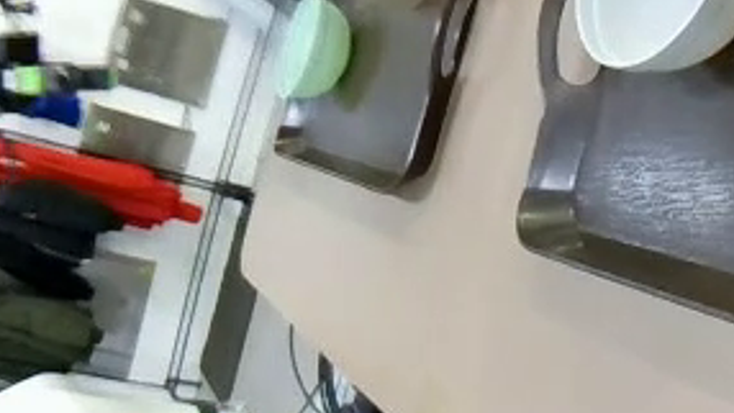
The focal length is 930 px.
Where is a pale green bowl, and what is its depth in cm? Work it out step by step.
Pixel: (314, 57)
Endpoints: (301, 96), (332, 4)
Size in the image = √((332 − 301)² + (96 − 4)²) = 97 px
Real size ≈ 9.7 cm
Depth = focal length × real size / size in the image = 930 × 9.7 / 97 = 93.0 cm
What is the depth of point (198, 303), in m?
4.439
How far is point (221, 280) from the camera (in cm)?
447.1
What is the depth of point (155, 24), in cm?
407.2
